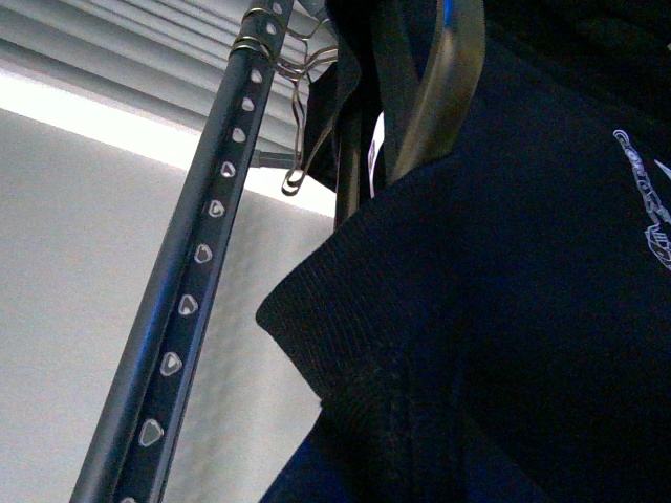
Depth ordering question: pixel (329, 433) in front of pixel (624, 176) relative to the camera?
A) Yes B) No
A
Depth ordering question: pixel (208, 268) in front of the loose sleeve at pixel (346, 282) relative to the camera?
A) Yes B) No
B
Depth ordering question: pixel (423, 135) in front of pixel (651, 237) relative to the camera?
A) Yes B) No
A
